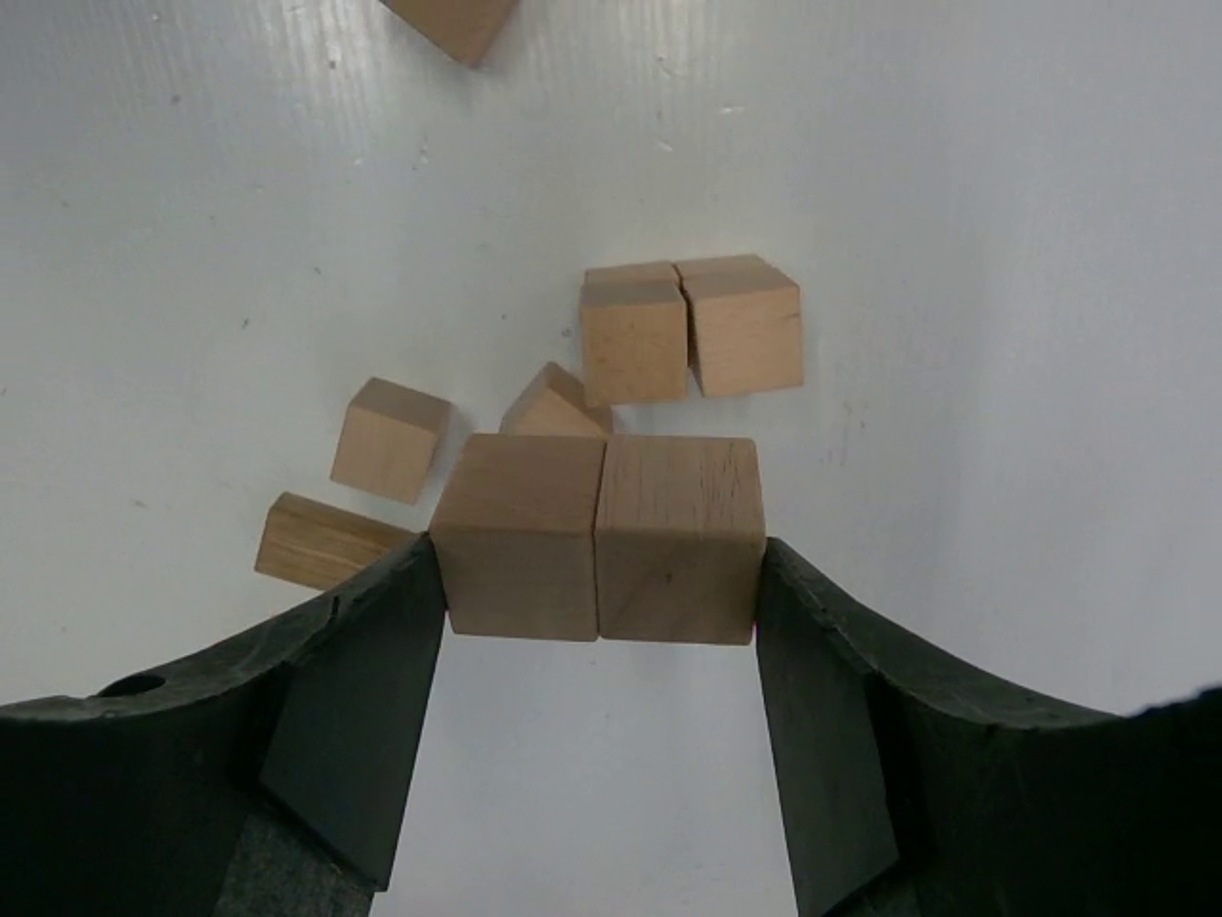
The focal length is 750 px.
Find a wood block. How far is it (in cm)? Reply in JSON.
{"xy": [680, 535], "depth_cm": 12.9}
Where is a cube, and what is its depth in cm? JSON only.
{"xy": [392, 425], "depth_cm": 24.9}
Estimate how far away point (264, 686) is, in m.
0.07
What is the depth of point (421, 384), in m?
0.28
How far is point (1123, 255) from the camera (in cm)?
26.7
